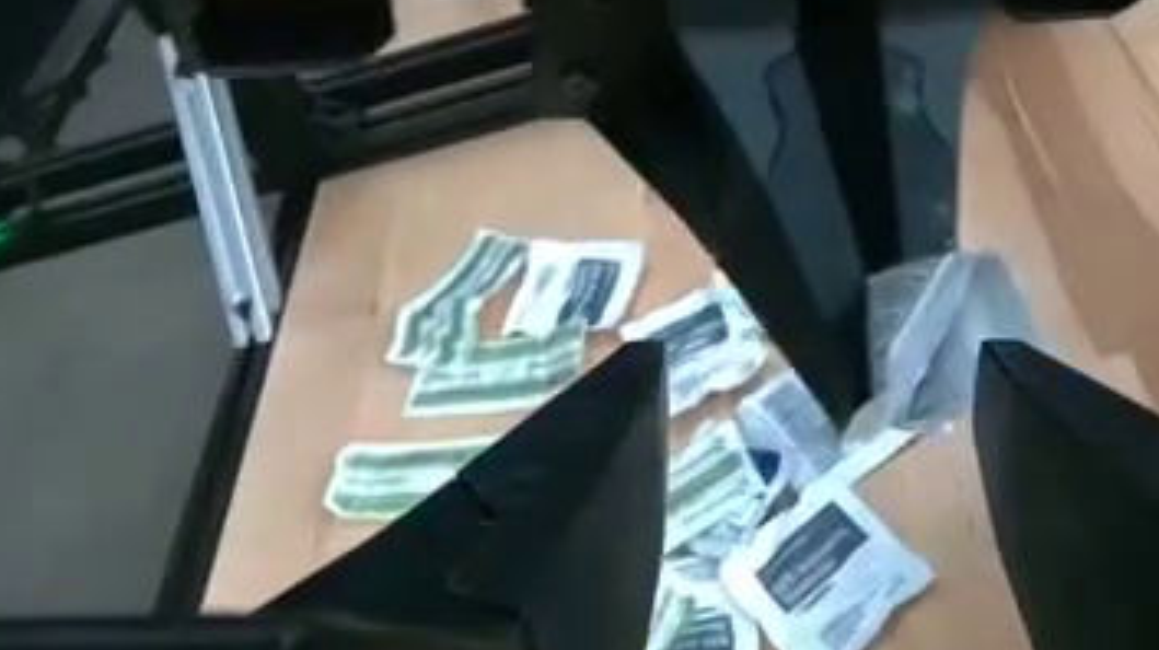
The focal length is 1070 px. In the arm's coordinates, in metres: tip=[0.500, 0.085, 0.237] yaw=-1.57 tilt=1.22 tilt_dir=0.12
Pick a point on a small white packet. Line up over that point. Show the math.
Small white packet: pixel (822, 576)
Where the gripper would land: below the picture
Offset right in the picture ≈ -0.056 m
Offset up in the picture ≈ 0.105 m
Picture right, in the arm's axes = (cos(yaw), sin(yaw)) = (cos(-1.57), sin(-1.57)) = (0.001, -1.000)
Picture up, in the arm's axes = (-sin(yaw), cos(yaw)) = (1.000, 0.001)
Move = offset right · picture right + offset up · picture up = -0.056 · (0.001, -1.000) + 0.105 · (1.000, 0.001) = (0.105, 0.056) m
Target = tip + move = (0.500, 0.085) + (0.105, 0.056) = (0.605, 0.141) m
Distance to move = √(0.105² + 0.056²) = 0.119 m
Already lined up (within 0.02 m)? 0.119 ≥ 0.02, so no
